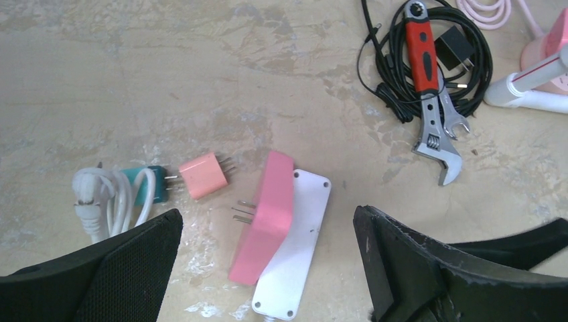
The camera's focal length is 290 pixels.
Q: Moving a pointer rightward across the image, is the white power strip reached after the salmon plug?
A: Yes
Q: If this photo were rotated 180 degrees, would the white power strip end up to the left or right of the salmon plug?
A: Left
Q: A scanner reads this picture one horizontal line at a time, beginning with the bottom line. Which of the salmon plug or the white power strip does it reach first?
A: The white power strip
